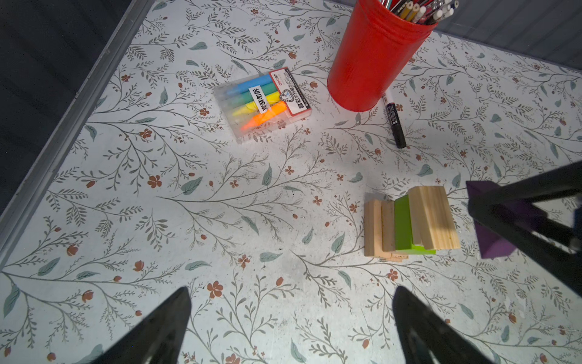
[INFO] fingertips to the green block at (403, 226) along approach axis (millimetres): 131
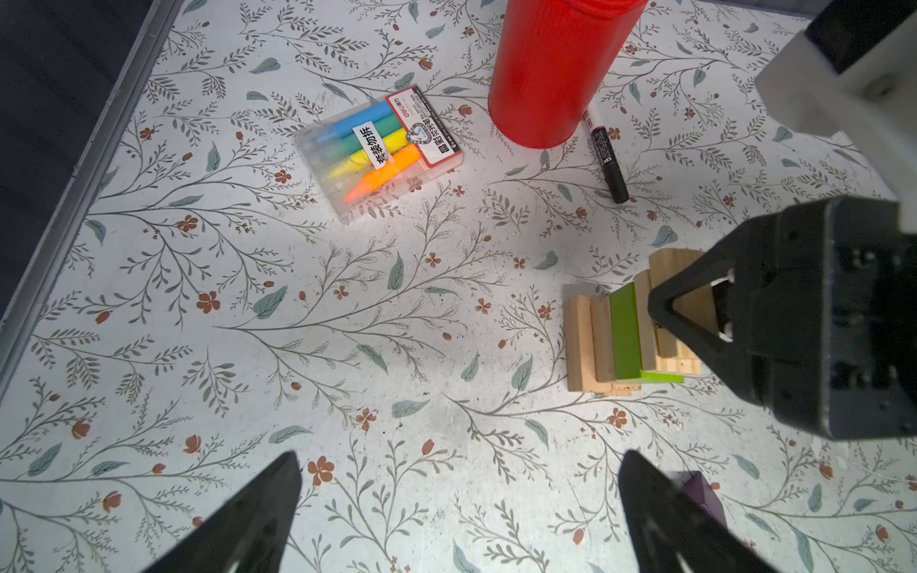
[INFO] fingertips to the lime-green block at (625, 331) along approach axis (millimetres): 122
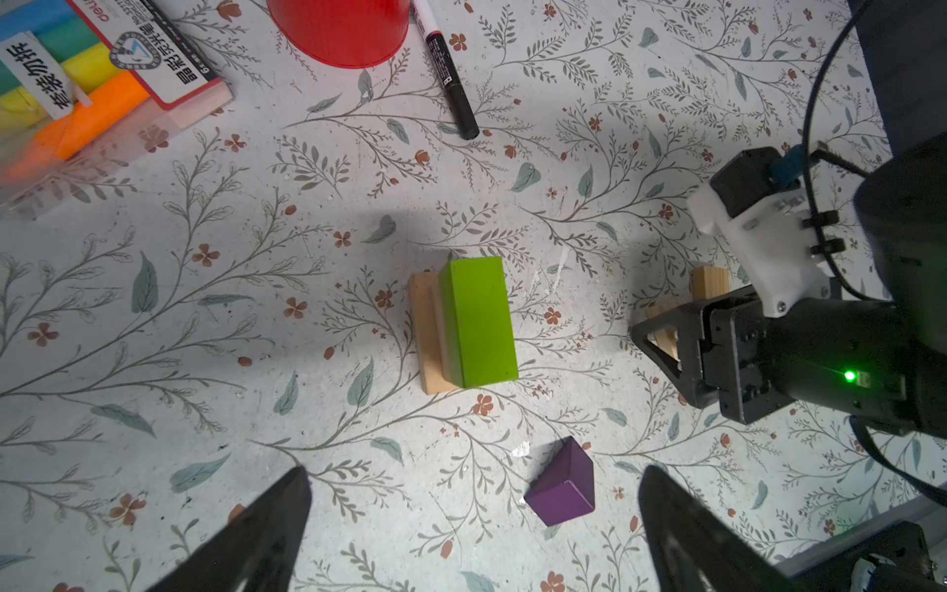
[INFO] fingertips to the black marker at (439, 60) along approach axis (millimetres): 259
